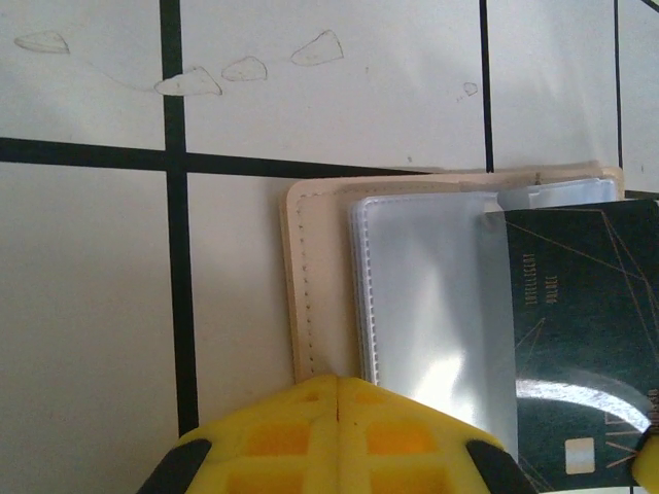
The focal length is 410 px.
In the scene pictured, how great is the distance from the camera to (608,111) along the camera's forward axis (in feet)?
0.595

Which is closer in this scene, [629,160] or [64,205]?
[64,205]

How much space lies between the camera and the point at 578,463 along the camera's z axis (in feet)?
0.395

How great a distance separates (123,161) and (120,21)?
26 millimetres

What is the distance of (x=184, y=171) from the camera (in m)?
0.080

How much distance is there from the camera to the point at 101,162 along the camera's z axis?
0.237ft

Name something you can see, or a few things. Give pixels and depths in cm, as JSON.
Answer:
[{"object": "dark credit card", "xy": [577, 340], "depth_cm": 11.7}]

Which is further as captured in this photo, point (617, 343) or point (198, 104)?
point (617, 343)

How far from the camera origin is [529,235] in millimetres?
118

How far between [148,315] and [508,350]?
0.345 feet

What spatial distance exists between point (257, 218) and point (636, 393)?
0.121 metres

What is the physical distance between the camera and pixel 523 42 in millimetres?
145

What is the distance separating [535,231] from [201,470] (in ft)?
0.346

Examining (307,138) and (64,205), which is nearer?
(64,205)

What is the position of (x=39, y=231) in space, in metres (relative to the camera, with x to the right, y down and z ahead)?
(-0.048, -0.003, 0.067)

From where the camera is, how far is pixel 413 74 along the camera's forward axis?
11.5 cm

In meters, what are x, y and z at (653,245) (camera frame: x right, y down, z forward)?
(0.094, -0.001, 0.116)

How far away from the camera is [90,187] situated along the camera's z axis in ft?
0.234
